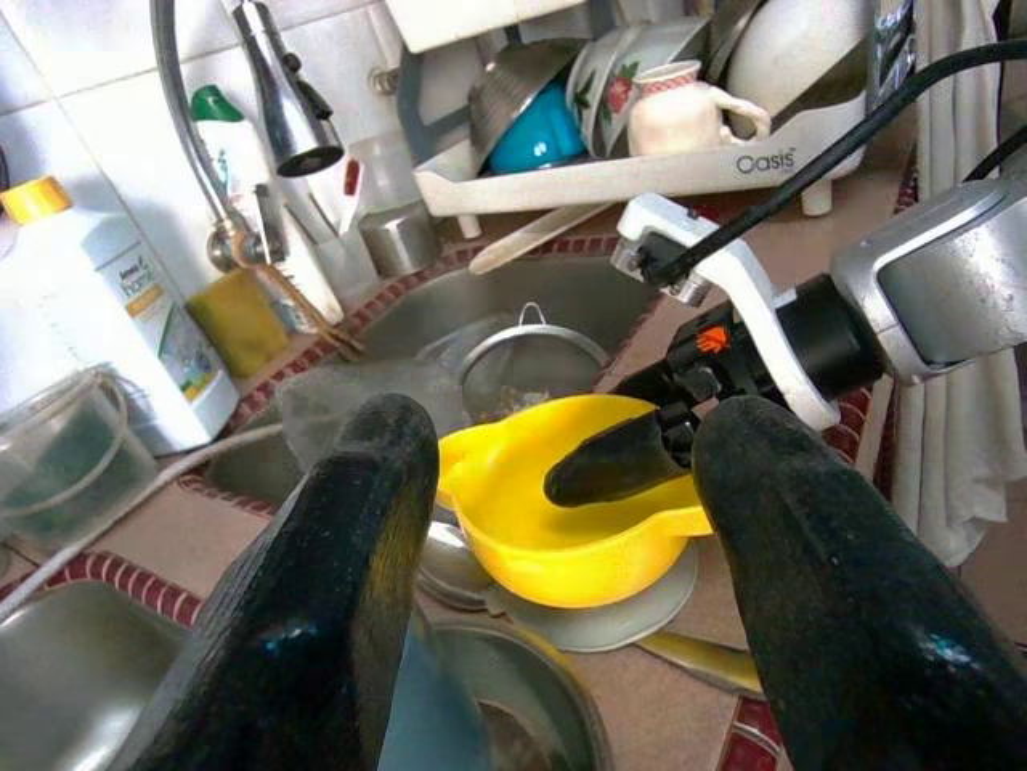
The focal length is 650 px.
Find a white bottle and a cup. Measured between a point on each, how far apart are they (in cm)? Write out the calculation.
White bottle: pixel (87, 289), depth ~ 46.7 cm
Cup: pixel (676, 119), depth ~ 57.9 cm
Gap across the image ~ 48.9 cm
Depth gap = 57.9 - 46.7 = 11.2 cm
Straight-line distance = sqrt(gap across the image**2 + depth gap**2) = sqrt(48.9**2 + 11.2**2) = 50.2 cm
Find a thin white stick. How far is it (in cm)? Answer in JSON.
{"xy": [247, 437], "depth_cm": 54.7}
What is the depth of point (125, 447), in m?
0.480
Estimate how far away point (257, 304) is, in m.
0.645
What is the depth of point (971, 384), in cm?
66.0
